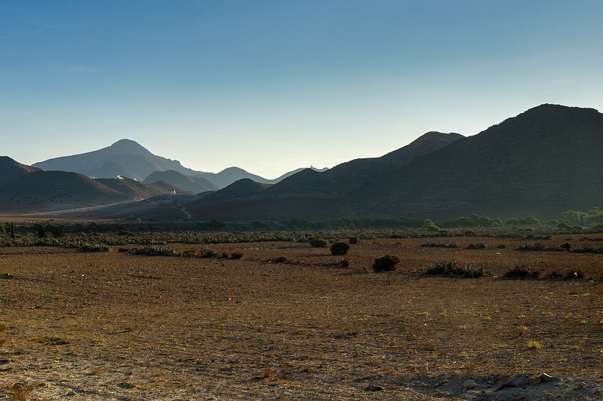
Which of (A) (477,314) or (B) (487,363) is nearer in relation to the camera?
(B) (487,363)

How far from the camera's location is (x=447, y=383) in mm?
11481

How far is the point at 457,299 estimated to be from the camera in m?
23.5

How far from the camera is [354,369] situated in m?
12.8

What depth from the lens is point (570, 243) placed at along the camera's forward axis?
2139 inches

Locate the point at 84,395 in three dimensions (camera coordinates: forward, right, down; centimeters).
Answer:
(1091, -403, 363)

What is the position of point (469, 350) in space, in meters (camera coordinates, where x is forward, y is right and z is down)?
(14.34, 4.12, 3.68)

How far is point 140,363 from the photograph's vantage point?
13.5 m

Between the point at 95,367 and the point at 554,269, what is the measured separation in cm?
2813

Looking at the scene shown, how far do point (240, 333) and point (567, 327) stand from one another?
942 cm

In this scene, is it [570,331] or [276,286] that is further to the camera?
[276,286]

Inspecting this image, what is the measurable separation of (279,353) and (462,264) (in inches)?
993

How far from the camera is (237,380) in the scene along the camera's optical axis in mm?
11945

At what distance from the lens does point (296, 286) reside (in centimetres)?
2893

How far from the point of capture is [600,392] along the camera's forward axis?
409 inches

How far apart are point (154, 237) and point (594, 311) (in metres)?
58.7

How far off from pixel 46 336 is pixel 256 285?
1349 centimetres

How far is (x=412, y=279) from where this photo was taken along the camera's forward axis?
31330 millimetres

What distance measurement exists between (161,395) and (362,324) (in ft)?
28.8

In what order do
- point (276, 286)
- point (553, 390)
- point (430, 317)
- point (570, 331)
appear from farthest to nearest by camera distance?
point (276, 286) > point (430, 317) > point (570, 331) > point (553, 390)

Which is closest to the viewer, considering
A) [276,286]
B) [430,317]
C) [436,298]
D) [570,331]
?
[570,331]

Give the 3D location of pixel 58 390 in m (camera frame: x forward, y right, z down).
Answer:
(11.24, -4.64, 3.64)

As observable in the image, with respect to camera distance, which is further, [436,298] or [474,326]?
[436,298]
